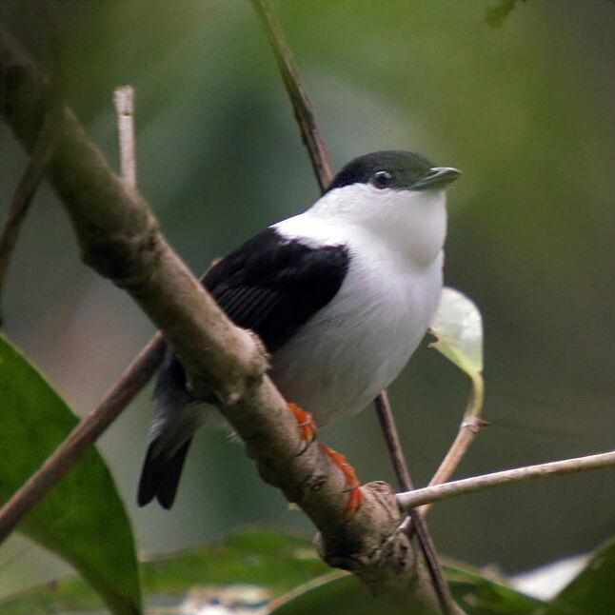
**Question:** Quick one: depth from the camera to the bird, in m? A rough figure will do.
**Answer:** 0.32 m

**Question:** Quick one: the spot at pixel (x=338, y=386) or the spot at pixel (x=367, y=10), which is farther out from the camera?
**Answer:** the spot at pixel (x=338, y=386)

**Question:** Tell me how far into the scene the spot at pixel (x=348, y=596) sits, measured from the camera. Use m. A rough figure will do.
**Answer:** 0.30 m

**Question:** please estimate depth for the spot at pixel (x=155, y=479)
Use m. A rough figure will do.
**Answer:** 0.34 m

